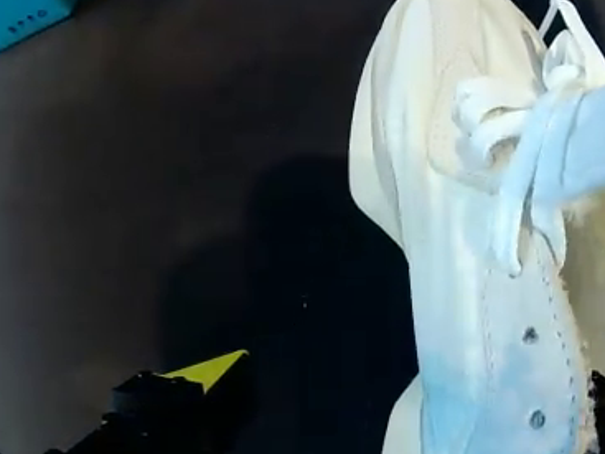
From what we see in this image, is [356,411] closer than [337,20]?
Yes

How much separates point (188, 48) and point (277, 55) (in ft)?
0.18

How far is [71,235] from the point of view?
17.0cm

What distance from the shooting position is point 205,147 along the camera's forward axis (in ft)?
0.56

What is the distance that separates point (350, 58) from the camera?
171 millimetres

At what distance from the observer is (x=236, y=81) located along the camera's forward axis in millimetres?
173

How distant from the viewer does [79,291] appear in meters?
0.17

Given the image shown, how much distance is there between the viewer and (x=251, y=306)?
160 millimetres

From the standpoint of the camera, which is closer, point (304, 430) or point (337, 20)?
point (304, 430)

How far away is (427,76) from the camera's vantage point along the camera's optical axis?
8.9 centimetres

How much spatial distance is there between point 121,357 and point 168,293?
50 millimetres

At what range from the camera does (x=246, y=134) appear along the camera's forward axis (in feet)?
0.56

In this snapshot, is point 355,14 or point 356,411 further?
point 355,14

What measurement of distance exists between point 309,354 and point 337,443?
5.0cm

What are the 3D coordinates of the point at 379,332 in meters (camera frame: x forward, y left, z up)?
(0.156, -0.035, -0.050)

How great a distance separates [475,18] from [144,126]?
0.547 ft

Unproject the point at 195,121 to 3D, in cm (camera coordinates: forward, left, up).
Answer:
(17.2, 5.8, 5.4)

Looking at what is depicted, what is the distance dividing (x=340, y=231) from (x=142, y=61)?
0.15 metres

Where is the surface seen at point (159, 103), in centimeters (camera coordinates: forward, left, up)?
(17.4, 8.2, 6.7)

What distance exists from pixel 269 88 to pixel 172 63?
64 millimetres

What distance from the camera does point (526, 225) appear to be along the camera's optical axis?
0.06 metres
